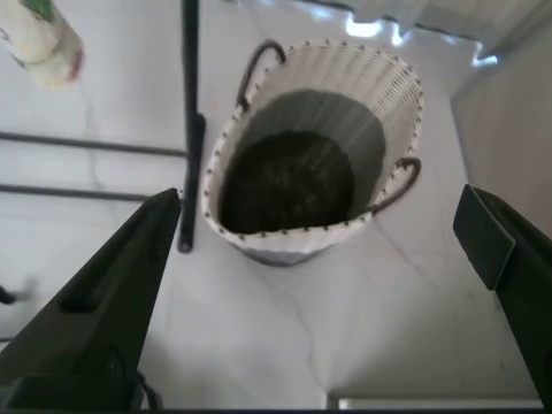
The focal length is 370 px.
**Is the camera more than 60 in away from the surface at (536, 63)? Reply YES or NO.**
NO

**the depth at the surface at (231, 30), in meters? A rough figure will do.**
About 1.25 m

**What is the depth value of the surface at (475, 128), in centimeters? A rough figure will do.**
About 125 cm

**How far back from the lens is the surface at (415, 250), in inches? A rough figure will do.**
About 44 in

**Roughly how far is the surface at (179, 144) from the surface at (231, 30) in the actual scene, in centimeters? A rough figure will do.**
About 46 cm

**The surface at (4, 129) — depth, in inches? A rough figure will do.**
About 39 in

